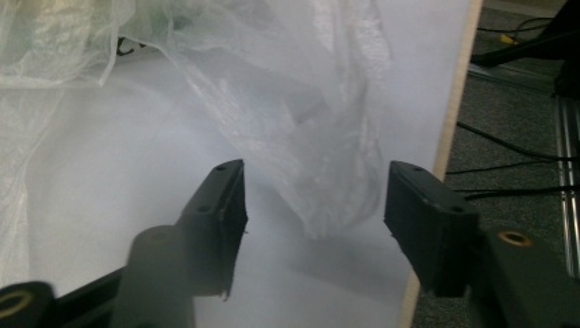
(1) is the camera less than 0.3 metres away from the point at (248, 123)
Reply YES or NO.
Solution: YES.
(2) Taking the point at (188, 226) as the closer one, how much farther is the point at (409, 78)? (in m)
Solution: Around 0.125 metres.
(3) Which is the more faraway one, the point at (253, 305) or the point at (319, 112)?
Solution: The point at (319, 112).
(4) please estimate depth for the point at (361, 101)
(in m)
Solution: Around 0.161 metres.
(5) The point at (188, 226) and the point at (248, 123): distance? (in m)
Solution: Around 0.105 metres.
